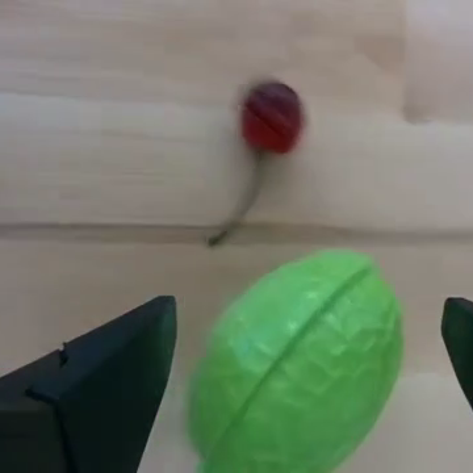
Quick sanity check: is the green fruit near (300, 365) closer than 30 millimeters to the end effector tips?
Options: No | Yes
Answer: Yes
